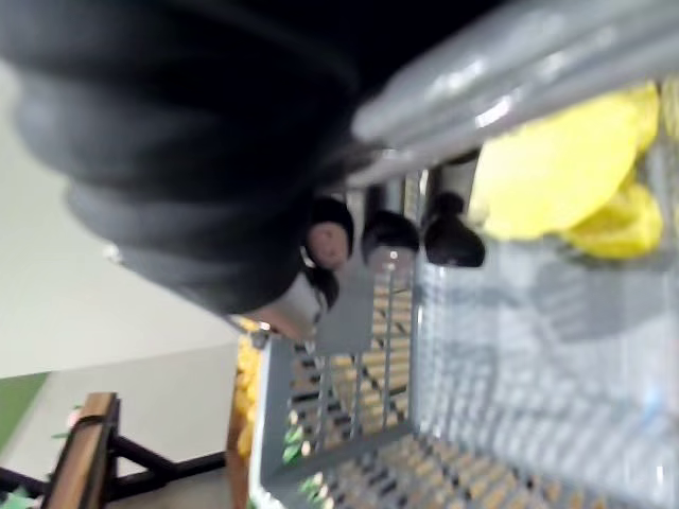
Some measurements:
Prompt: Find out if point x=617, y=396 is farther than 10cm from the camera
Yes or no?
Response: Yes

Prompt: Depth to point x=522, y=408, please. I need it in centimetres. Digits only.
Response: 26.3

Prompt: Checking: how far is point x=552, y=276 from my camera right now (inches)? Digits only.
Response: 10.0

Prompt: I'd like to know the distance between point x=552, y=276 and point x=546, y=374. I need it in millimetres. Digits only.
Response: 78

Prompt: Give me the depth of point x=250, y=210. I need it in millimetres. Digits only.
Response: 60

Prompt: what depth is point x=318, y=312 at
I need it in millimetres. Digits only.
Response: 108

